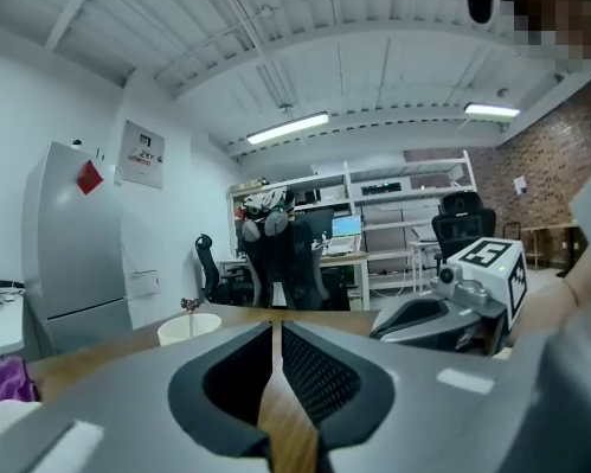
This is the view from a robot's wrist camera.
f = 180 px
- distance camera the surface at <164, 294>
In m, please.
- ~1.37 meters
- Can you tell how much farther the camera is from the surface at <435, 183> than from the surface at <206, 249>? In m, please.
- ~1.60 meters
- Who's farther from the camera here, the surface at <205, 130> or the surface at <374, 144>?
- The surface at <374, 144>
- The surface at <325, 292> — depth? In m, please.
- ~1.18 meters
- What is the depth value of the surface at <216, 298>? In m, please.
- ~1.85 meters
